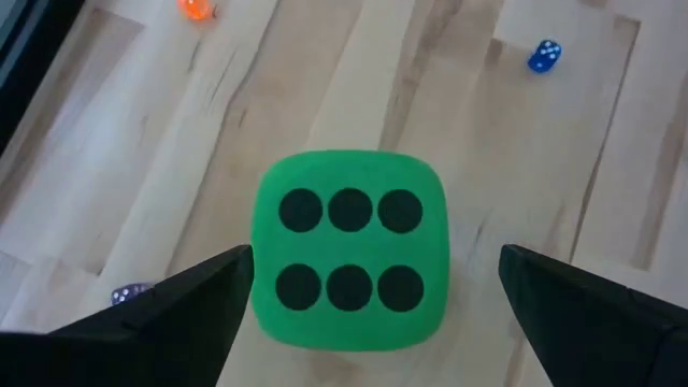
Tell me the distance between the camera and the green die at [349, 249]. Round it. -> 13 cm.
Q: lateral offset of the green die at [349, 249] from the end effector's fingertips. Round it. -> 1 cm left.
